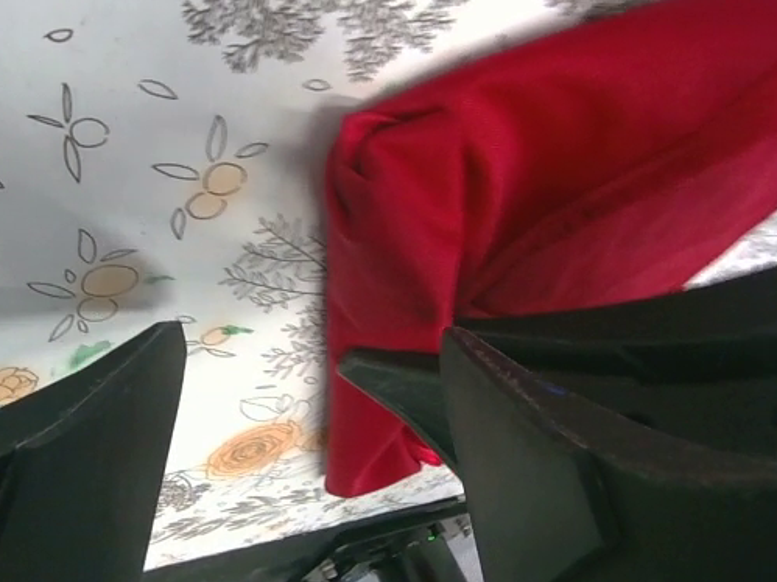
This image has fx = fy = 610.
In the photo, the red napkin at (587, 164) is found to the right of the gripper.
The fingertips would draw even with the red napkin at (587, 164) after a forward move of 5.1 cm.
